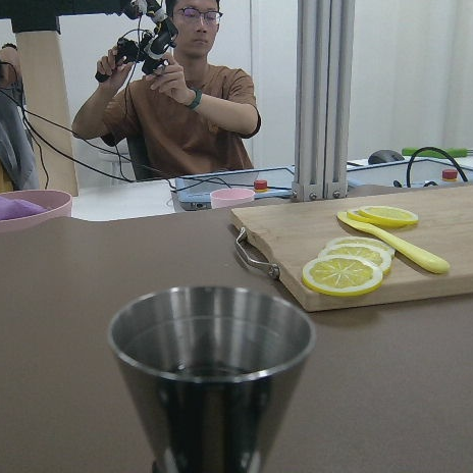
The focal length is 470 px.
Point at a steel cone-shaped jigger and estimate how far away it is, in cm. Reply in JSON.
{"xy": [213, 358], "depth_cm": 20.0}
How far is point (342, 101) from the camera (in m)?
0.591
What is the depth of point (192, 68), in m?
1.569
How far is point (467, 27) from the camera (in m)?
2.194
